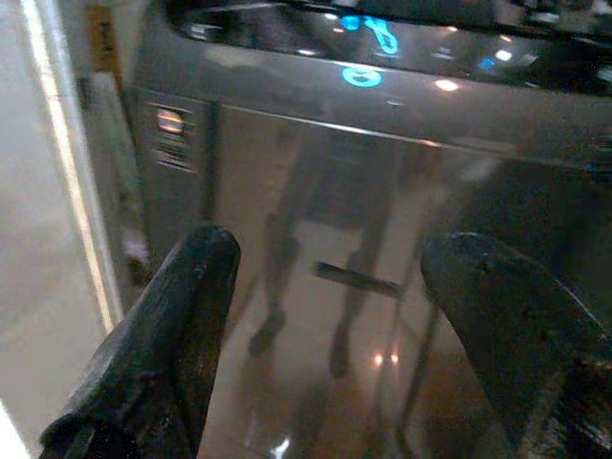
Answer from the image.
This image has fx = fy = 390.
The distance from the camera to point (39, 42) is 0.330 m.
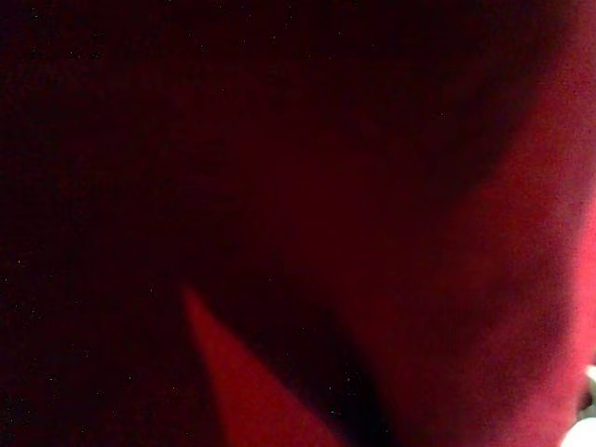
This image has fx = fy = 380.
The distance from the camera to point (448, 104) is 0.049 m.
